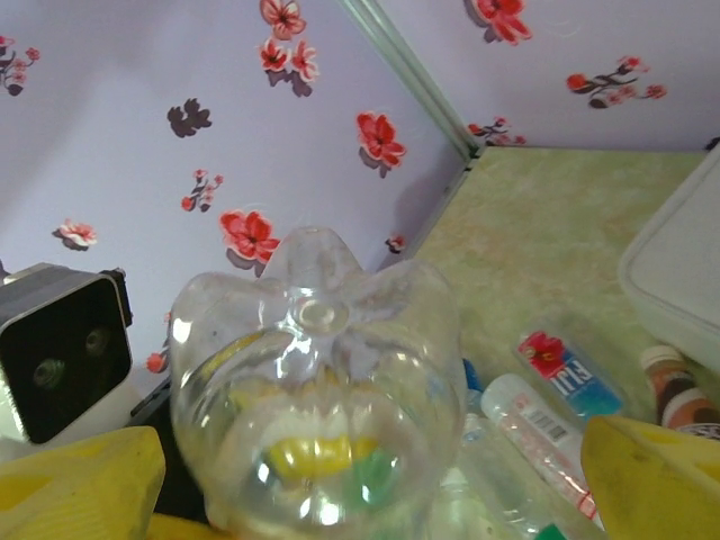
the on-screen vertical direction for getting the white box at (668, 270) to the bottle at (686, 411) is down
For it to be horizontally centred in the picture, the bottle would have to travel to the left.
Horizontal side of the white box at (668, 270) where the fingertips appear: left
